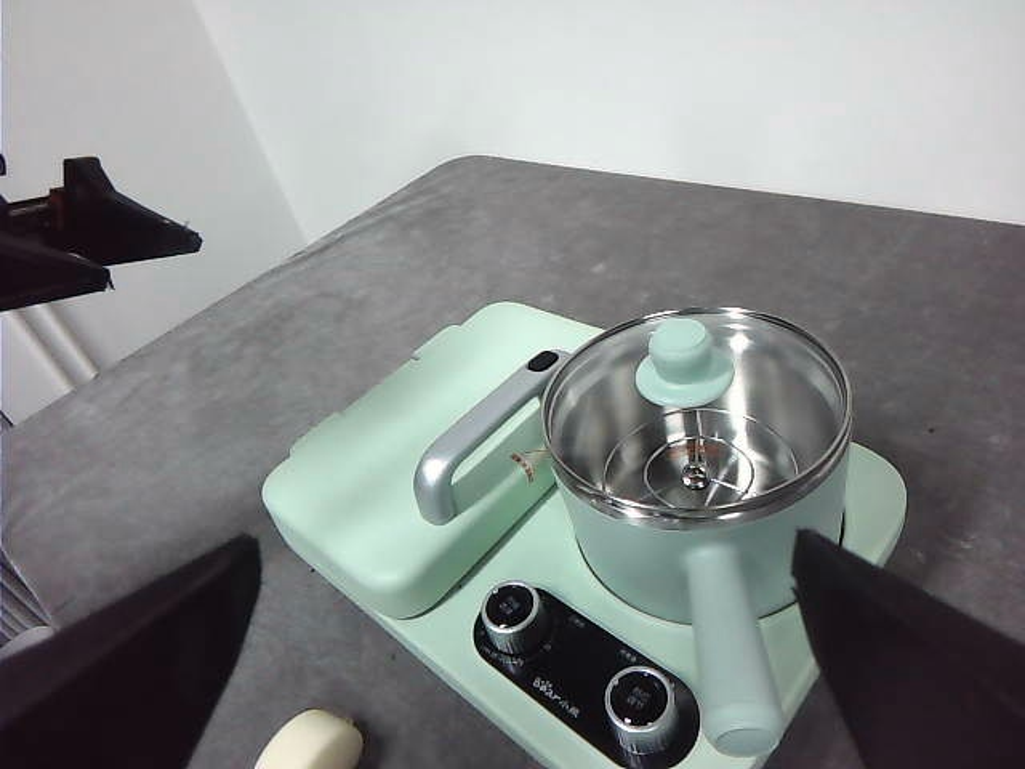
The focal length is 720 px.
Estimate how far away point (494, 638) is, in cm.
38.4
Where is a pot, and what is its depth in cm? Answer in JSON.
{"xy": [695, 425], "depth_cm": 38.9}
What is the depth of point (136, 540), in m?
0.609
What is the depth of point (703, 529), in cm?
32.6
